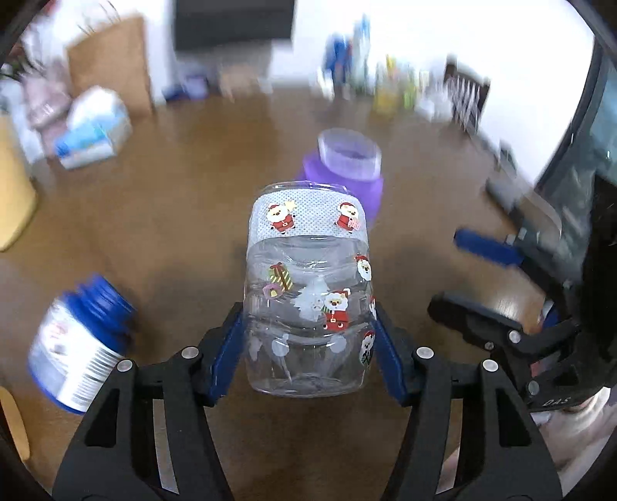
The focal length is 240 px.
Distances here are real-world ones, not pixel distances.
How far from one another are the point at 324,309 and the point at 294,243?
0.095 ft

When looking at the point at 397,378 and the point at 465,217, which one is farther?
the point at 465,217

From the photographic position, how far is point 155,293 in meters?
0.171

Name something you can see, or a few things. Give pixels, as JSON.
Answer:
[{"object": "blue-lidded jar", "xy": [81, 343]}, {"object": "clear plastic cup", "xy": [309, 293]}]

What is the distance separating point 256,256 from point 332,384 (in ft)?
0.208

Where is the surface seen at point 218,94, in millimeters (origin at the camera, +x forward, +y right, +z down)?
(452, -207, -353)

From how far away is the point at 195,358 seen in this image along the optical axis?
69mm

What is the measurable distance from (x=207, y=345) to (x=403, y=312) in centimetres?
17.2

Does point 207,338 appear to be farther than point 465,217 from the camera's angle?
No

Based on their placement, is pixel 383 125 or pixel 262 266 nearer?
pixel 262 266

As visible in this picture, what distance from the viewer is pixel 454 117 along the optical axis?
66.9cm

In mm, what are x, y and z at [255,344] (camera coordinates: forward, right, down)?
(91, -21, 41)

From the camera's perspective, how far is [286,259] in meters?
0.095

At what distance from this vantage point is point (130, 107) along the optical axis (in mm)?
353

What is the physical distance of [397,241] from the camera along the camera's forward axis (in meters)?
0.245

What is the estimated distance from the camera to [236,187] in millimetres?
260

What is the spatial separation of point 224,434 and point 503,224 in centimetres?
47.7

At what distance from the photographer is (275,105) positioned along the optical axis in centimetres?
42.9
